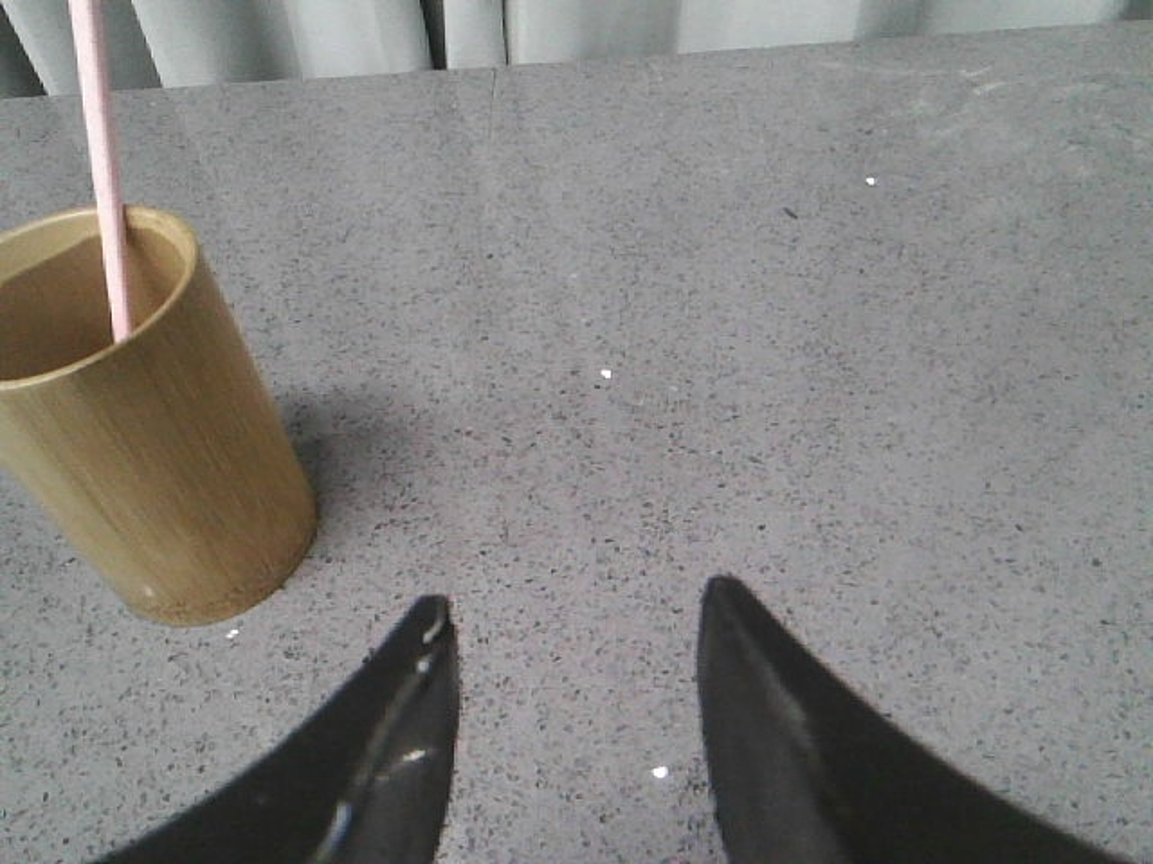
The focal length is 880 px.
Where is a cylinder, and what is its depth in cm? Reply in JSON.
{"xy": [154, 434], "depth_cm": 25.6}
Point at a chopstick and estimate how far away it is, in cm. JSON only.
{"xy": [99, 162], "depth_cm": 27.7}
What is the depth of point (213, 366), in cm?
26.6
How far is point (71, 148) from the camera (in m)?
0.568
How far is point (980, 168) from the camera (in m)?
0.492
